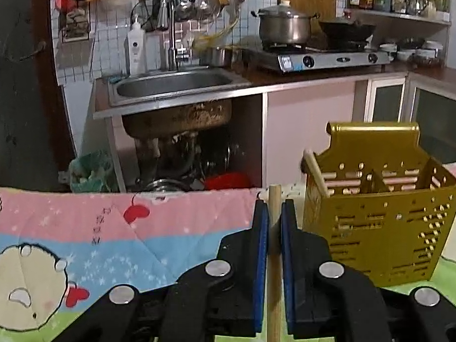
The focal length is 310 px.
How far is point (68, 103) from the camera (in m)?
1.253
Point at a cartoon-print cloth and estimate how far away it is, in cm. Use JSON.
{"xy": [23, 263], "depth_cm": 26.8}
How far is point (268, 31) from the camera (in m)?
1.335
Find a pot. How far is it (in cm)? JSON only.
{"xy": [283, 24], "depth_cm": 130.3}
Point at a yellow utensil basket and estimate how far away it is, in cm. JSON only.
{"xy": [388, 211], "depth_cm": 25.8}
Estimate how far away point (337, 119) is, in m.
1.476
